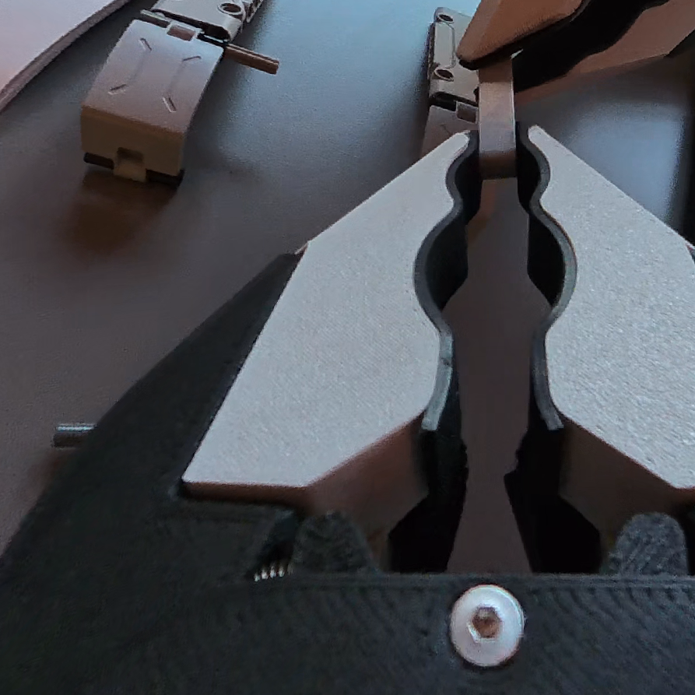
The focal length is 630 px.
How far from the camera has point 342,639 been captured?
58 mm

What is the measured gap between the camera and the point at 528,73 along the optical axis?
0.138 meters

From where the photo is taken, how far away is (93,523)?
76 millimetres

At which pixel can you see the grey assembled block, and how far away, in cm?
[178, 65], 17.4 cm

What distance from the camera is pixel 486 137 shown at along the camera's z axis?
0.412 feet

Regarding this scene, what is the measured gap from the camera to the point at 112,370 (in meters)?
0.172

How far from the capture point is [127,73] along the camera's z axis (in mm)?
171

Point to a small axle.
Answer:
(73,433)

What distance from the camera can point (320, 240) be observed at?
10.1 centimetres

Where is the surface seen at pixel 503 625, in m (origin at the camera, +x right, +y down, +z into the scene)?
(0.014, 0.022, 0.057)

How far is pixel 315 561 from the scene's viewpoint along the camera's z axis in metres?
0.067
